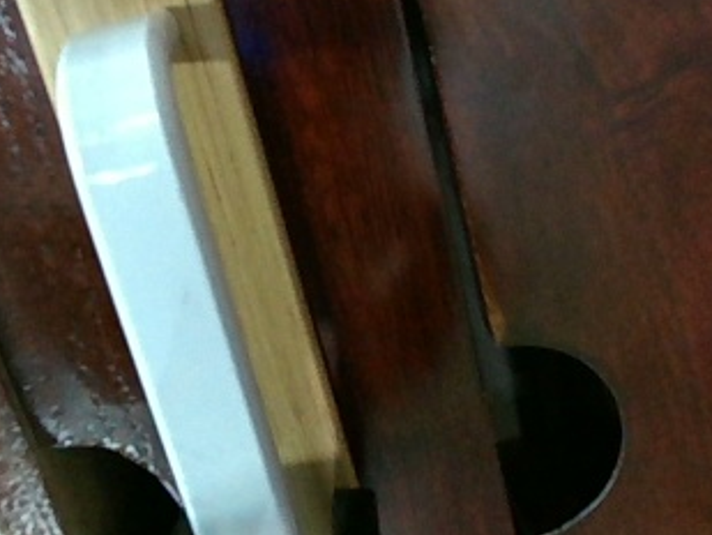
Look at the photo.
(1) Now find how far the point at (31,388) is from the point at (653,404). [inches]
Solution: about 4.4 in
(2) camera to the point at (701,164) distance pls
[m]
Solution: about 0.151 m
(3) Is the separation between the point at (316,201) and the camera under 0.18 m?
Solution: yes
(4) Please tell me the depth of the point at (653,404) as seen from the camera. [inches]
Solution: about 6.6 in
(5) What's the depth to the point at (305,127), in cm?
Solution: about 14.4 cm
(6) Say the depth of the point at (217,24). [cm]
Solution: about 13.5 cm
